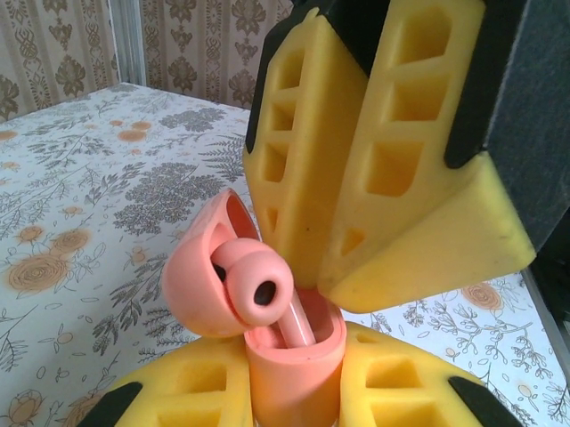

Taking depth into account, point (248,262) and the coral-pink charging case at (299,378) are 0.024 metres apart.
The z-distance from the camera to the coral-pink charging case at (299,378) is 0.064 metres.
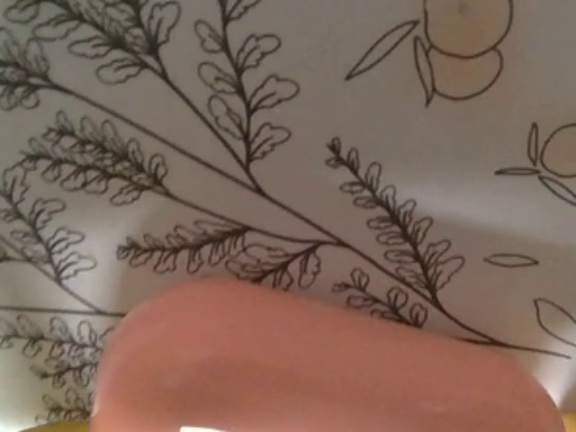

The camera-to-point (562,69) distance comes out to 0.065 metres.
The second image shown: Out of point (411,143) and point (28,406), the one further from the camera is point (28,406).
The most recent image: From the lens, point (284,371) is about 0.066 metres away.
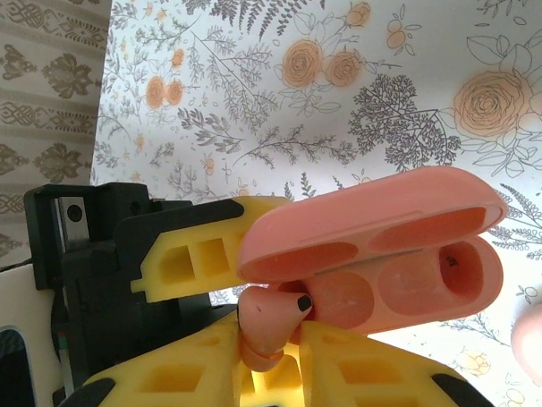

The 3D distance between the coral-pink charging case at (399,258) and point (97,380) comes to 0.074 metres.
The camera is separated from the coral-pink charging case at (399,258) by 0.092 metres.
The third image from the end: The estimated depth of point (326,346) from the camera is 0.066 metres.
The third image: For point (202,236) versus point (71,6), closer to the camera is point (202,236).
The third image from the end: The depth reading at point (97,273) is 0.294 metres.
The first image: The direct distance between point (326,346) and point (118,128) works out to 0.557 metres.
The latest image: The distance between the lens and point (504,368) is 0.211 metres.
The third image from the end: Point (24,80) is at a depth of 0.549 metres.
